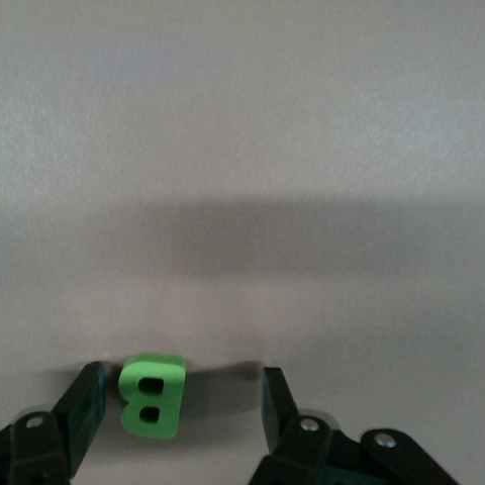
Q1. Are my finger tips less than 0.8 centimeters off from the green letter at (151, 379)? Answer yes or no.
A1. no

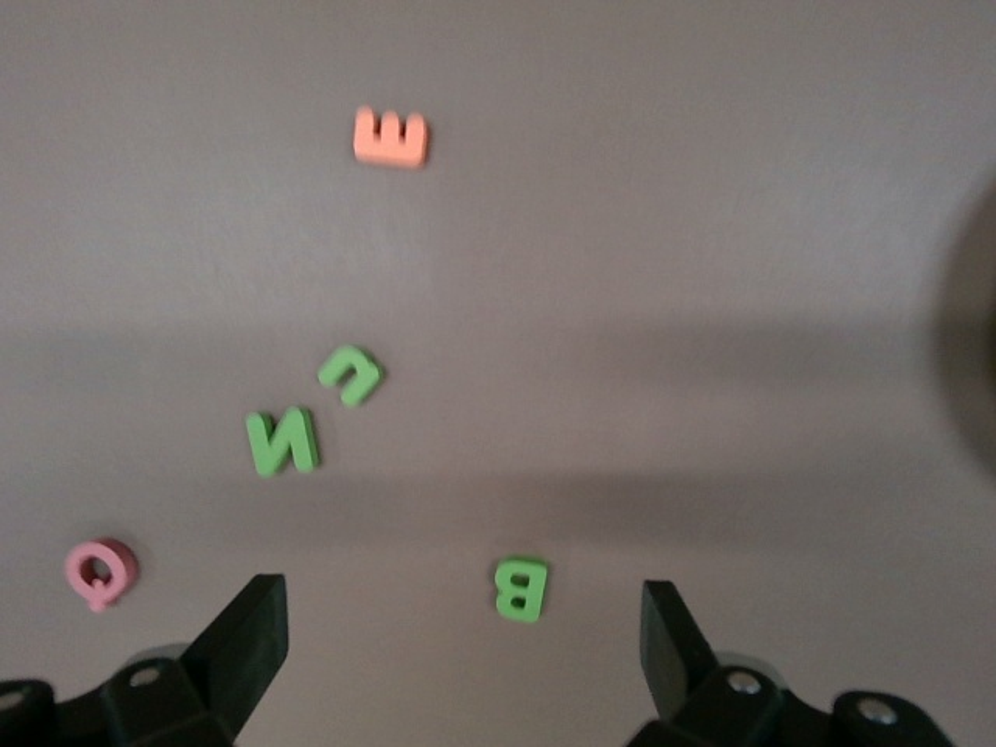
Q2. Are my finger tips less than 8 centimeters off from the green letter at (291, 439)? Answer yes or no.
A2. no

